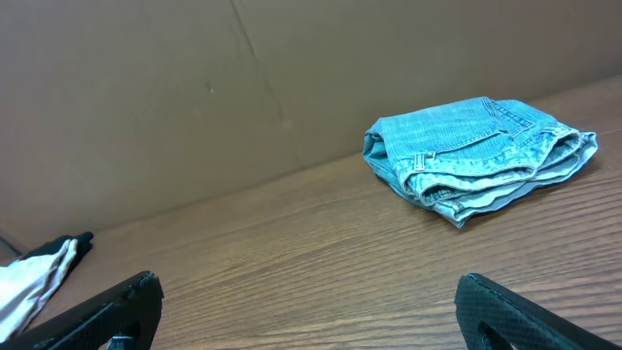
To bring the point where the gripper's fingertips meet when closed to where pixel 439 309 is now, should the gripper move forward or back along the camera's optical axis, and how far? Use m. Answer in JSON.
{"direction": "forward", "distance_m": 0.182}

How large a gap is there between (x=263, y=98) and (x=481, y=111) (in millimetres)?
362

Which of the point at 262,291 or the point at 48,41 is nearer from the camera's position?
the point at 262,291

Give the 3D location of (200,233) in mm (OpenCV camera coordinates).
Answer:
(-197, 110, 575)

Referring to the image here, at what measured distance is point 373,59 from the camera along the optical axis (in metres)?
0.534

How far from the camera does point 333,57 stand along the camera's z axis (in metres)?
0.535

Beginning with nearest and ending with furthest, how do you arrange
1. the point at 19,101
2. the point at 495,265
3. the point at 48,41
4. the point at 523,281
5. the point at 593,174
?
the point at 523,281 < the point at 495,265 < the point at 593,174 < the point at 48,41 < the point at 19,101

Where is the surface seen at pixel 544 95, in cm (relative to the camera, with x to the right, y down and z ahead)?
(41.8, -13.8, 55.1)

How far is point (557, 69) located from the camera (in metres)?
0.528

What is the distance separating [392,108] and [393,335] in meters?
0.409

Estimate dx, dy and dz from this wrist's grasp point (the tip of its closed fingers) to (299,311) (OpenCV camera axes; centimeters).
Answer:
(-0.9, 11.1, 23.8)

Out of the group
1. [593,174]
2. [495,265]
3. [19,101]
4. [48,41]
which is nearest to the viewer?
[495,265]

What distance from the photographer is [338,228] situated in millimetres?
437

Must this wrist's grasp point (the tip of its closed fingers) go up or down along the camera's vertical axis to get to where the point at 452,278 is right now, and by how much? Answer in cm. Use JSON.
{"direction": "down", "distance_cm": 6.5}

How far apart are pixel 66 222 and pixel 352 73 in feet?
2.546

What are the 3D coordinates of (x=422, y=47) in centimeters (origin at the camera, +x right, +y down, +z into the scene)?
(18.9, -21.0, 52.0)

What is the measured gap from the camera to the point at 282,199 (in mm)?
576

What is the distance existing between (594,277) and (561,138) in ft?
0.504

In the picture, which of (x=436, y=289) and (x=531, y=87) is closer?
(x=436, y=289)

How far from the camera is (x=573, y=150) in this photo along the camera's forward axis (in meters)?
0.337

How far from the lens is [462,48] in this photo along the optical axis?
1.698 feet

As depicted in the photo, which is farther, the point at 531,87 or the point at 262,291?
the point at 531,87

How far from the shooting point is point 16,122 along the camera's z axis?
633mm

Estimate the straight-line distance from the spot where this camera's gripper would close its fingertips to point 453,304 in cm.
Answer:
23.6

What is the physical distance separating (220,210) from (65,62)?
383mm

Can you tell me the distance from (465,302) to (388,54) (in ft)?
1.662

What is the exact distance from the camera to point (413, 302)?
29.3 cm
